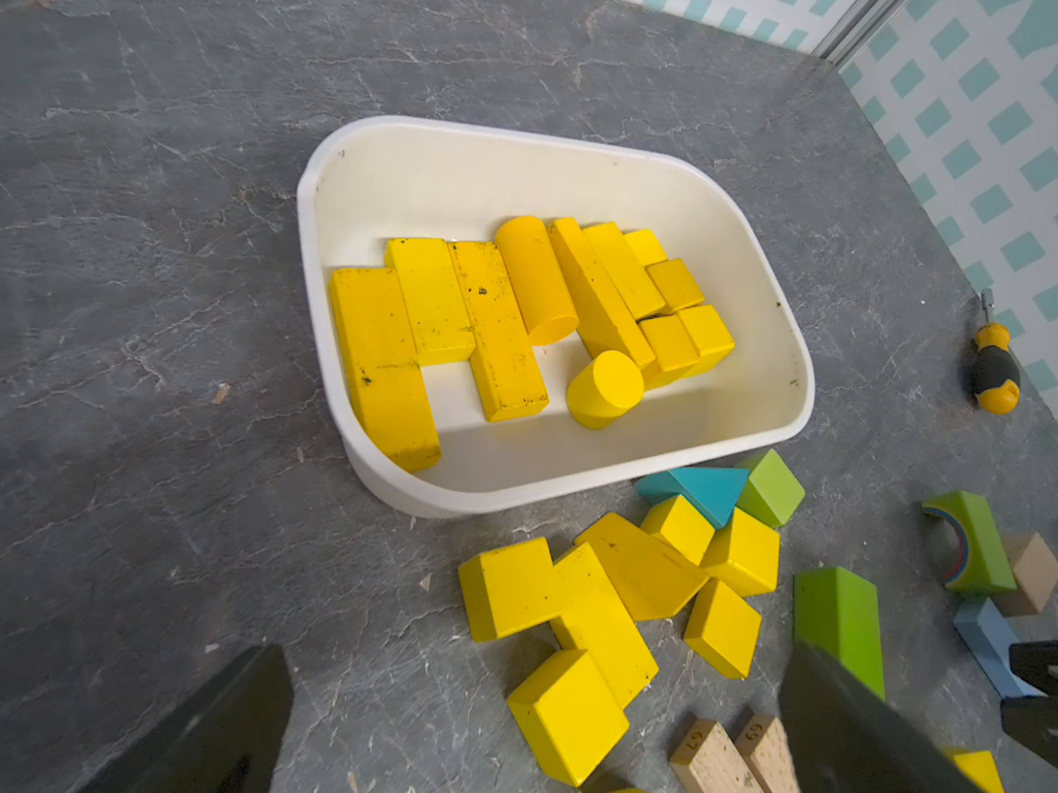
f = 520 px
The way the yellow bar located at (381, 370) must go, vertically in the frame, to land at the yellow cube located at (511, 583) is down.
If the robot picked up the teal block located at (712, 487), it would carry it to the yellow block located at (505, 370) by moving it to the left in the frame.
Moving the yellow cube located at (511, 583) over to the teal block located at (712, 487) requires a horizontal shift in the frame to the right.
Which way the teal block located at (712, 487) moves to reach the yellow bar, left or right in the image: left.
In image terms, the vertical direction the yellow cube located at (511, 583) must move to reach the yellow block located at (505, 370) is up.
